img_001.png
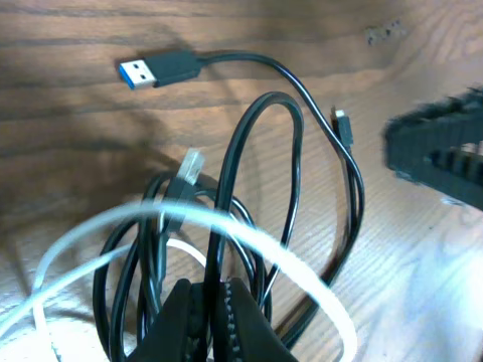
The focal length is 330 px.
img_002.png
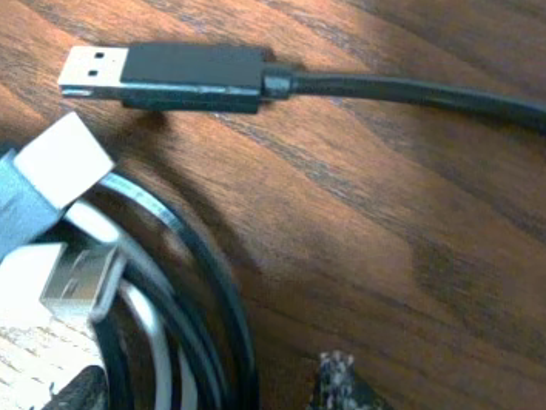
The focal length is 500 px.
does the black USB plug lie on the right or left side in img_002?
Left
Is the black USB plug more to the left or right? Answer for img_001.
Left
